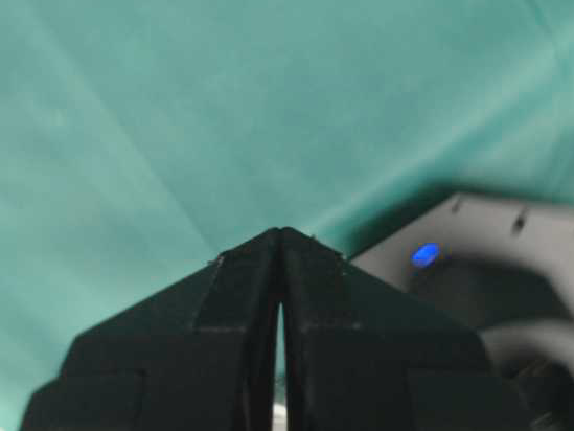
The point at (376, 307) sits 9.9cm from the camera.
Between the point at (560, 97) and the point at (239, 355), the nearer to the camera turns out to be the point at (239, 355).
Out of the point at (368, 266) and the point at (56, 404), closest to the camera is the point at (56, 404).
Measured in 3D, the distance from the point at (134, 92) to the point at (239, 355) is 34.8cm.
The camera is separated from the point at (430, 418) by 7.8cm.
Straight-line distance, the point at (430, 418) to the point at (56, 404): 4.3cm.
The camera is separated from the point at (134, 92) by 41.0cm.
